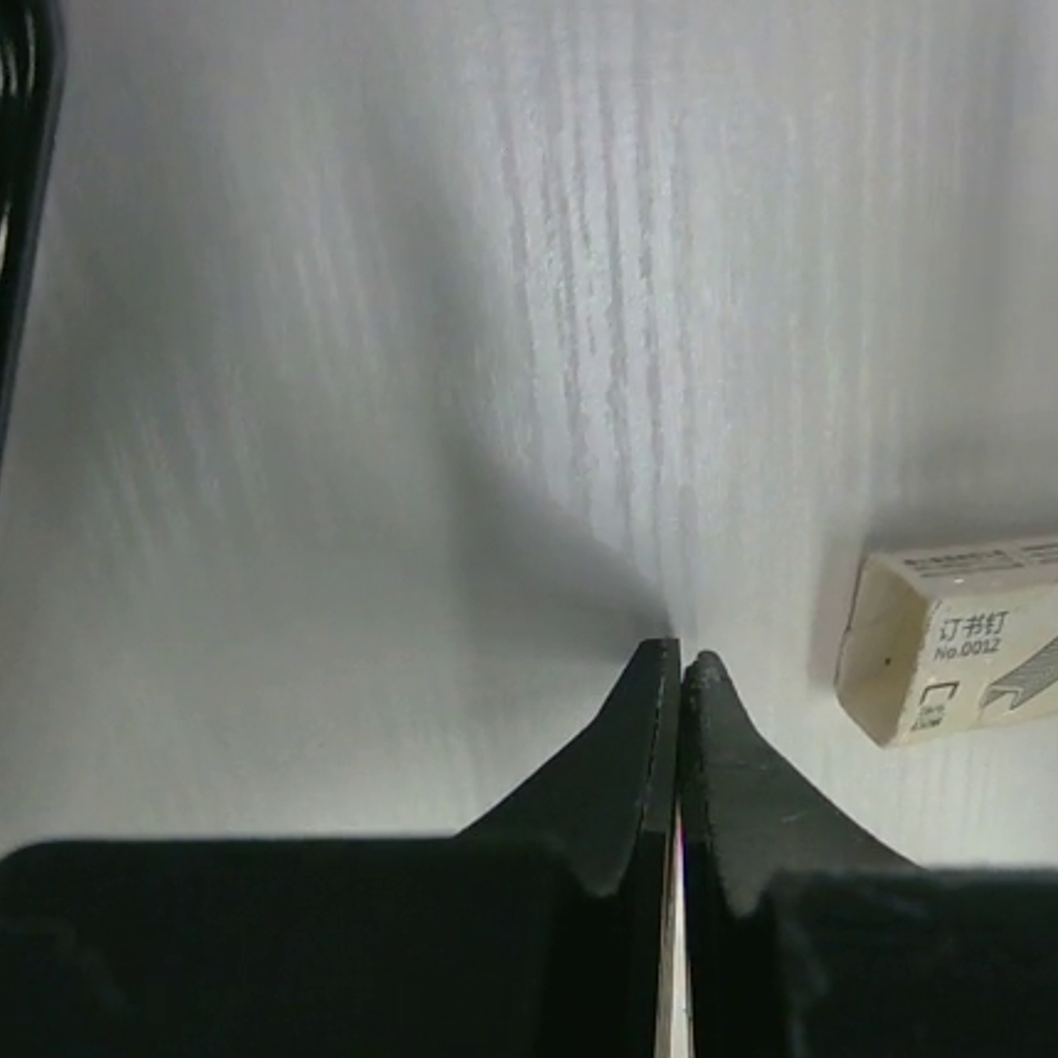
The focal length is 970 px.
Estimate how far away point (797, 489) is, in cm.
14.9
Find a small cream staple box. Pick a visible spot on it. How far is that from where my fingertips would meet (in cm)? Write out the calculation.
Where the fingertips would meet: at (677, 675), depth: about 14.9 cm
Small cream staple box: at (1022, 630), depth: about 15.6 cm
Ahead = object depth - fingertip depth = 15.6 - 14.9 = 0.7 cm
Right of the fingertips: about 5.6 cm
Down from the fingertips: about -0.6 cm
Distance = sqrt(ahead^2 + right^2 + down^2) = sqrt(0.7^2 + 5.6^2 + (-0.6)^2) = 5.7 cm
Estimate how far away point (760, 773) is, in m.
0.09
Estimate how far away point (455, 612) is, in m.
0.14
